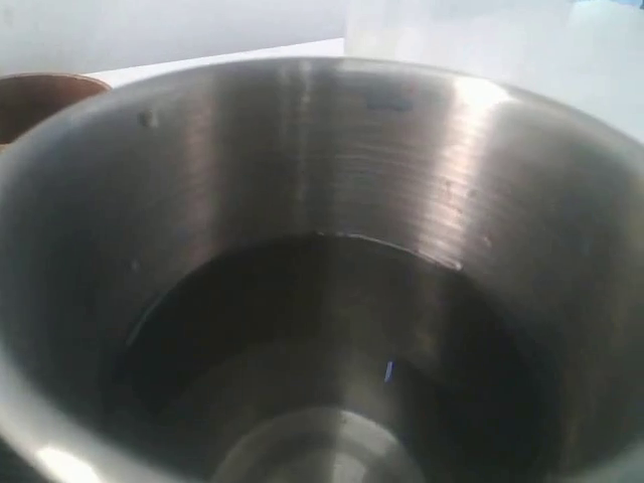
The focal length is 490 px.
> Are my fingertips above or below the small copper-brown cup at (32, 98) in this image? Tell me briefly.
In the image, the fingertips are below the small copper-brown cup at (32, 98).
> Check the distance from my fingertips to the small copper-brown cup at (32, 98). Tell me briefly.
roughly 0.16 metres
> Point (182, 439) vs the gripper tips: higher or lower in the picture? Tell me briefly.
In the picture, point (182, 439) appears lower than the gripper tips.
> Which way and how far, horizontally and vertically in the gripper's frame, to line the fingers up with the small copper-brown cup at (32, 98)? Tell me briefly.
Shift 0.12 metres left and 0.05 metres up.
